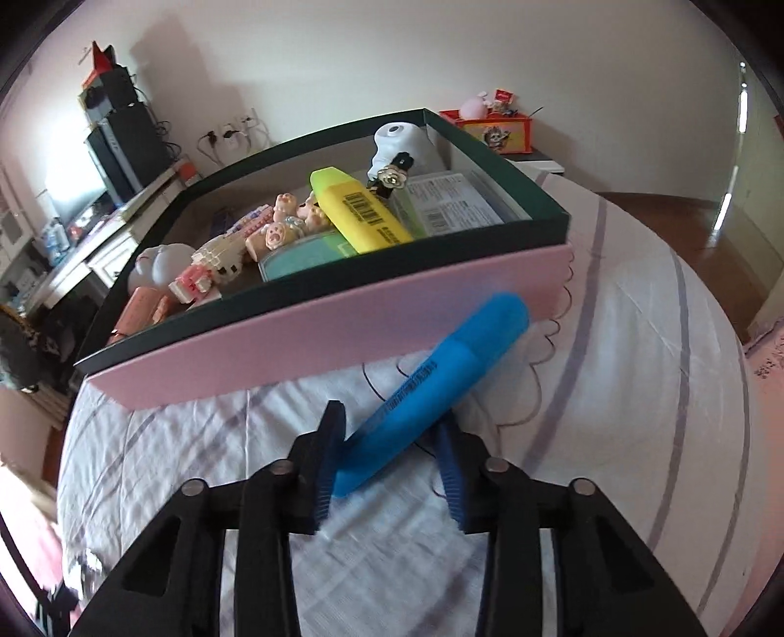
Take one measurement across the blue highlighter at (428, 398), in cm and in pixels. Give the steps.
Real size ≈ 1.7 cm
Edges: (408, 378), (442, 413)
Size in pixels = √((442 - 408)² + (413 - 378)²) = 49 px
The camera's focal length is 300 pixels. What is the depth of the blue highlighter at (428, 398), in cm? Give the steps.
Distance = focal length · real size / size in pixels = 300 · 1.7 / 49 = 10.4 cm
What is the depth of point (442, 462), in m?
0.093
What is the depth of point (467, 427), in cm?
11.3
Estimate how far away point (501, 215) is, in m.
0.140
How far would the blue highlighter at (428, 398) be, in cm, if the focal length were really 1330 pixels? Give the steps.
Distance = focal length · real size / size in pixels = 1330 · 1.7 / 49 = 46.1 cm
